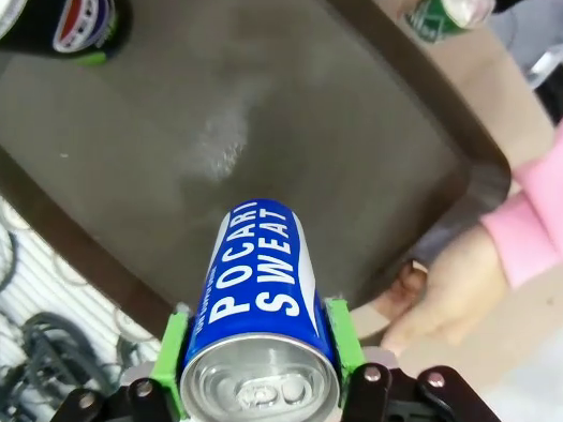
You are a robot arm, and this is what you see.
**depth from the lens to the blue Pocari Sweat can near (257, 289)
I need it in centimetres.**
12.2

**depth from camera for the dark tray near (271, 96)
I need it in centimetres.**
27.1

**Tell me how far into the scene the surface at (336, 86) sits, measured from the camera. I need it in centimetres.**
27.0

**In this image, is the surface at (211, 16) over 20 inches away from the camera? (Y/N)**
N

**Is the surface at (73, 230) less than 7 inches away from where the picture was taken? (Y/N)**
N

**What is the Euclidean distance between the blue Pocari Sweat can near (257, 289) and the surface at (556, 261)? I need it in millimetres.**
222

